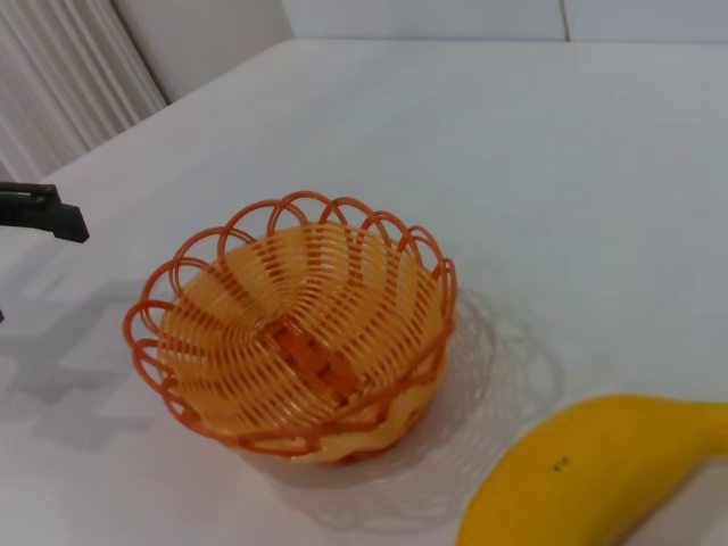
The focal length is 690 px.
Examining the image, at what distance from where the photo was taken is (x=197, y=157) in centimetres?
66.4

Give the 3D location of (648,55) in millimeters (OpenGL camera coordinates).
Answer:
(206, 163, -517)

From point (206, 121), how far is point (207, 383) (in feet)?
1.559

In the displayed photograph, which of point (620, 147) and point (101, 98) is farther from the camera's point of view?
point (101, 98)

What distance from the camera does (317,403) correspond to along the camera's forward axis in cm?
31.5

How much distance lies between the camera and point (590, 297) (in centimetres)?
33.3

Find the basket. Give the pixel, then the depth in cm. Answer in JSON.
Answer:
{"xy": [296, 330], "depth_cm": 35.5}

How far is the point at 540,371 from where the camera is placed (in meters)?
0.308

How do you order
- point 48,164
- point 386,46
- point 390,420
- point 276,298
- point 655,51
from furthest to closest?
point 48,164 → point 386,46 → point 655,51 → point 276,298 → point 390,420

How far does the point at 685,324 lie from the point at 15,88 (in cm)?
180.2

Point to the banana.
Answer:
(592, 466)

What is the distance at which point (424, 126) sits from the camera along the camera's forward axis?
55.0 centimetres

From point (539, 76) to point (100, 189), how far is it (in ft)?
1.390

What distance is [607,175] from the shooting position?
41.1 cm

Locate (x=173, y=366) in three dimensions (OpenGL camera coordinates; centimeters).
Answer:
(-9.6, -4.5, -33.6)

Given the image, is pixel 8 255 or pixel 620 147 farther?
pixel 8 255

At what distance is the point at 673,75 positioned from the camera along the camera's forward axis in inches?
18.94

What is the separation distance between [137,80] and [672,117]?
5.638ft

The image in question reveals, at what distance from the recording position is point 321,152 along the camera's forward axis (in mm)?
576
